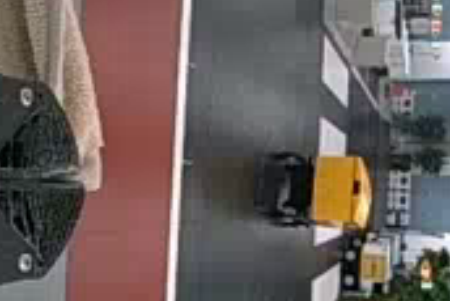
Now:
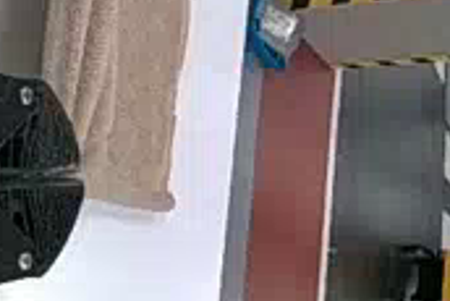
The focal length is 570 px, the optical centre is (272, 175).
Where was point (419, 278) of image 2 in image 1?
[291, 185]
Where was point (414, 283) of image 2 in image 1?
[286, 190]
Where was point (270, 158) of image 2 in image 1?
[100, 65]
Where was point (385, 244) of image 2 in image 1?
[254, 153]
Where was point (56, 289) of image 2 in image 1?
out of view
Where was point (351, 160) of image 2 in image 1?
[210, 67]
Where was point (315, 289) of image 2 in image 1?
[167, 204]
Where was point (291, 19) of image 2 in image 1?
out of view
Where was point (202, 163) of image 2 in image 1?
out of view
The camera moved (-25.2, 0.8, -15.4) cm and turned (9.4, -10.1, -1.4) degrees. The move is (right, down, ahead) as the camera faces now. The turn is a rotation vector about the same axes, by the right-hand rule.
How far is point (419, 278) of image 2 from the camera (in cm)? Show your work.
Match in image 1: (291, 185)
Lens distortion: small
Corrected for the turn = (291, 185) rotated by (-9.4, 10.1, 1.4) degrees = (393, 283)
Shift in x = 393 − 419 = -26 px
Pixels from centre = 393 − 272 = 121 px
Depth = (focal length × move right − pixels from centre × move ahead) / shift = (570 × (-25.2) − 121 × (-15.4)) / (-26) = (-14364 − (-1863.4)) / (-26) = -12500.6 / (-26) = 480.8 cm
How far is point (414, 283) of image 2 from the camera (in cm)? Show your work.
Match in image 1: (286, 190)
Lens distortion: small
Corrected for the turn = (286, 190) rotated by (-9.4, 10.1, 1.4) degrees = (388, 288)
Shift in x = 388 − 414 = -26 px
Pixels from centre = 388 − 272 = 116 px
Depth = (focal length × move right − pixels from centre × move ahead) / shift = (570 × (-25.2) − 116 × (-15.4)) / (-26) = (-14364 − (-1786.4)) / (-26) = -12577.6 / (-26) = 483.8 cm
